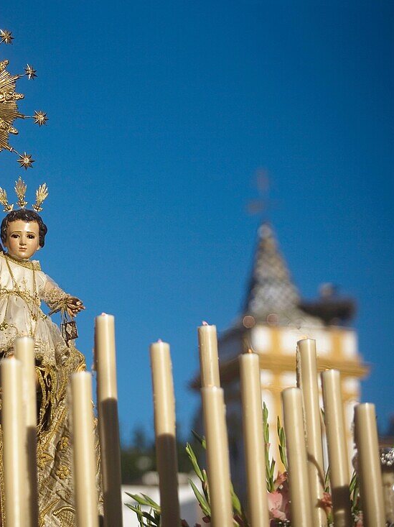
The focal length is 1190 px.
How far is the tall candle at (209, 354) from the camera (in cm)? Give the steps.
Endpoints: (206, 322), (211, 387)
Physical size ~ 14.5 cm
Size in the image = sqrt((211 - 206)**2 + (387 - 322)**2) = 65 px
Depth = focal length * physical size / size in the image = 1190 * 14.5 / 65 = 265.5 cm
